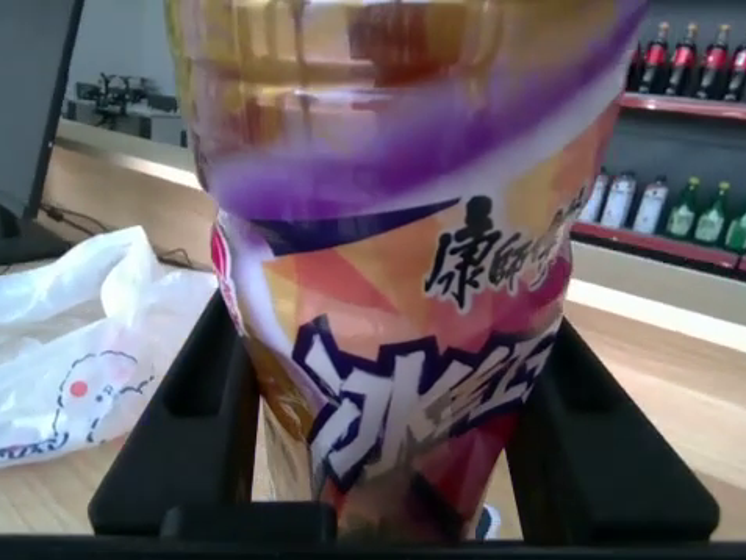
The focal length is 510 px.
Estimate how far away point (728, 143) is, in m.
1.649
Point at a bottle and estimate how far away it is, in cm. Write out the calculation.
Pixel: (656, 193)
Opposite edges: (642, 232), (661, 176)
Size in the image = √((661 - 642)² + (232 - 176)²) = 59 px
Physical size ≈ 19.1 cm
Depth = focal length × physical size / size in the image = 510 × 19.1 / 59 = 165.1 cm
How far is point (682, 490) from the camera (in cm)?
6.7
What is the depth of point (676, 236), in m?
1.658
